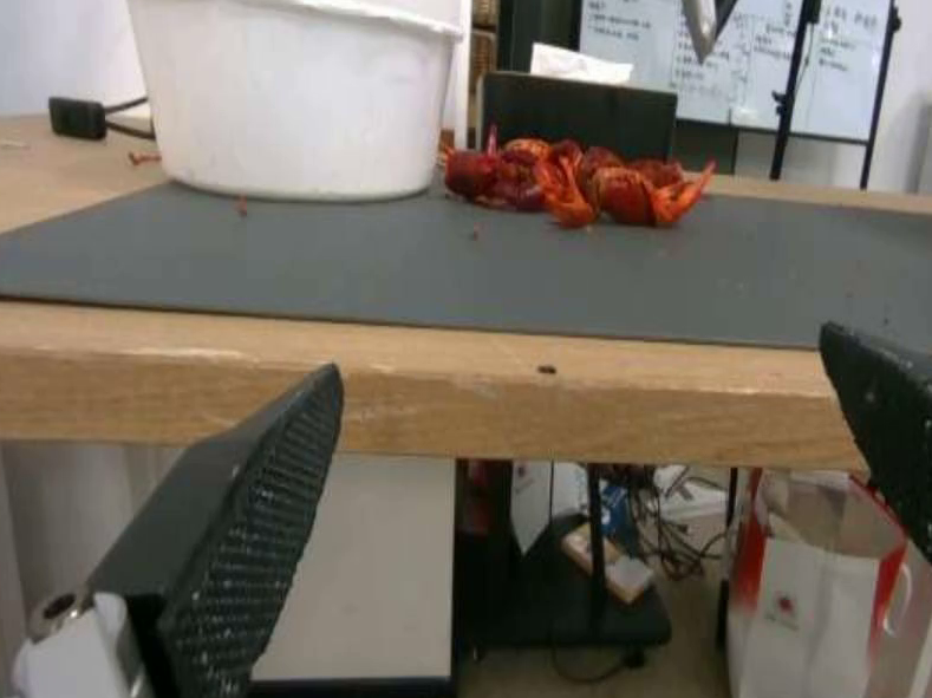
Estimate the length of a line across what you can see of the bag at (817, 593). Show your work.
Physical size ≈ 31.4 cm
Edges: (730, 590), (908, 598)
Size in the image = √((908 - 730)² + (598 - 590)²) = 178 px
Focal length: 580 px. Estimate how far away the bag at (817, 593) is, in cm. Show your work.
Depth = focal length × physical size / size in the image = 580 × 31.4 / 178 = 102.3 cm
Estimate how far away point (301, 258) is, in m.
0.248
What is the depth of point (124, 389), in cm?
15.6
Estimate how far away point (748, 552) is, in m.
1.049
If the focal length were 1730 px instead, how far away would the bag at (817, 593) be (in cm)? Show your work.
Depth = focal length × physical size / size in the image = 1730 × 31.4 / 178 = 305.2 cm
